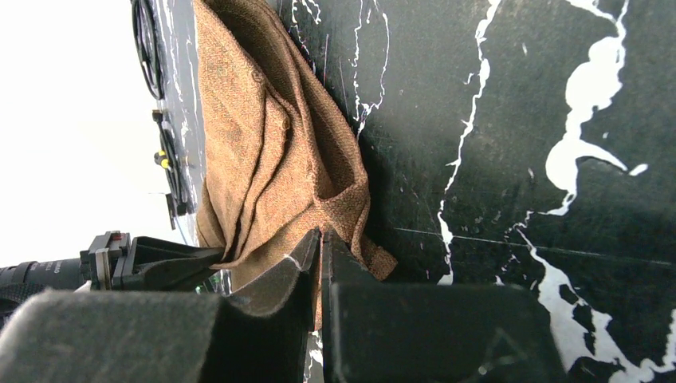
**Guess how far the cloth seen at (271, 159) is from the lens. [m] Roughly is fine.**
0.17m

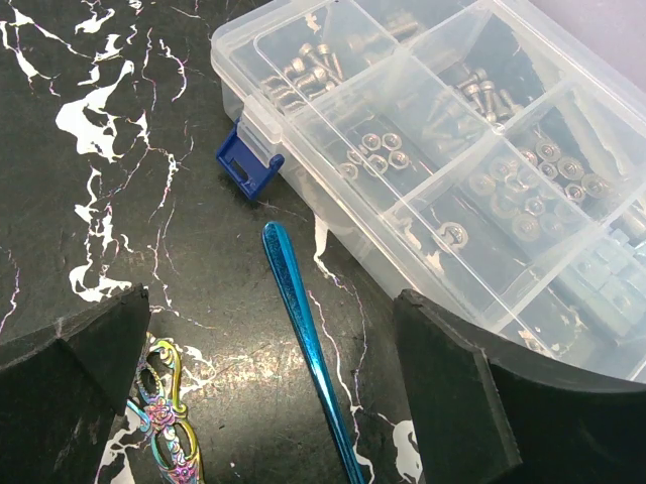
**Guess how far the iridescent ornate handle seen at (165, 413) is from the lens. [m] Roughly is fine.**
0.15m

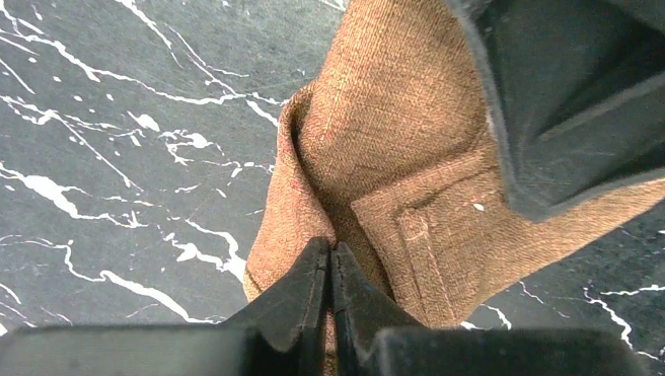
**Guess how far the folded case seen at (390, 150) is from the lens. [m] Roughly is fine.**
0.15m

